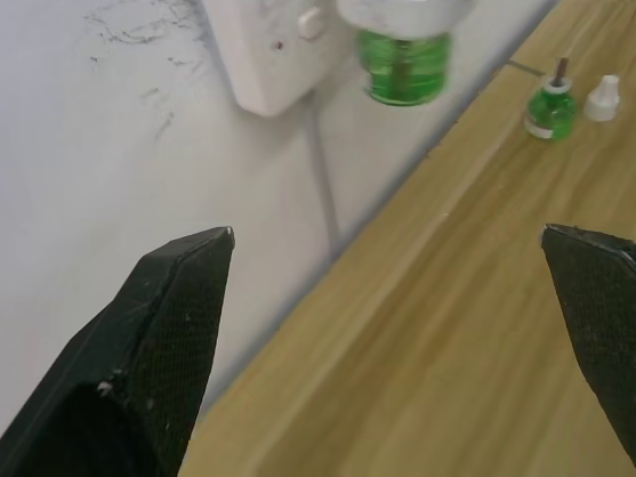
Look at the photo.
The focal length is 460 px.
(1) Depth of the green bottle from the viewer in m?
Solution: 0.202
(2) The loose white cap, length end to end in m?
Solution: 0.042
